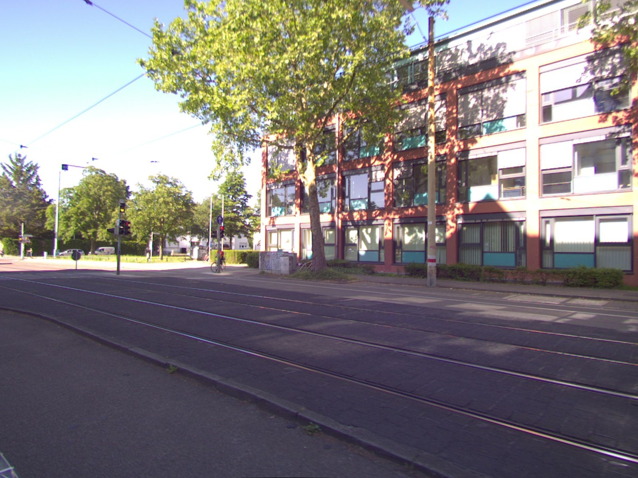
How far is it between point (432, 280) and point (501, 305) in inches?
210

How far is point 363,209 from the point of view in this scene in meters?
25.3

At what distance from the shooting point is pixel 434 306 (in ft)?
37.5

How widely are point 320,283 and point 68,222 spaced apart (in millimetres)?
50519

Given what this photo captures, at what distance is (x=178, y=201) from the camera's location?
3946 centimetres

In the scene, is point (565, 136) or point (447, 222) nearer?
point (565, 136)

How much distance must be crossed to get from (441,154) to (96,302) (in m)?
17.9

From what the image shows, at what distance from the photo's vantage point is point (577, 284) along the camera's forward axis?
1628cm

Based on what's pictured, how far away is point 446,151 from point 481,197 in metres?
2.98

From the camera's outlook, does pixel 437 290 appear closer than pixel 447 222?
Yes

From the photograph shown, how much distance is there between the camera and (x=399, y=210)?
916 inches

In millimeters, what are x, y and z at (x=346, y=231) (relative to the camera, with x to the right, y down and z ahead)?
(1738, -501, 26109)

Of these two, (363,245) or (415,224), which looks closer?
(415,224)

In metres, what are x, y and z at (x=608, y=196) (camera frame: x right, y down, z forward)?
(11.71, -1.69, 17.11)

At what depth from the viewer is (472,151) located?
20.7 meters

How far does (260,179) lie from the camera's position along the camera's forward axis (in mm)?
31270

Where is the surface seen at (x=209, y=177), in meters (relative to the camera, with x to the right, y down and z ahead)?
(-7.40, -4.04, 26.39)

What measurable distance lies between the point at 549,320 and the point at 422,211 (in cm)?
1373

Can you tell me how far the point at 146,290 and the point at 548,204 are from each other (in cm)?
1722

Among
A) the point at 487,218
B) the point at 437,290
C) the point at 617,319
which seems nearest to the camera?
the point at 617,319

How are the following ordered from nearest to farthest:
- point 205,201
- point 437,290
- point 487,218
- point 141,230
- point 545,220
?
point 437,290, point 545,220, point 487,218, point 141,230, point 205,201

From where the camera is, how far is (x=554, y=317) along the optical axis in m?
9.52

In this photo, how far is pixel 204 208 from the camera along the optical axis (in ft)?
230
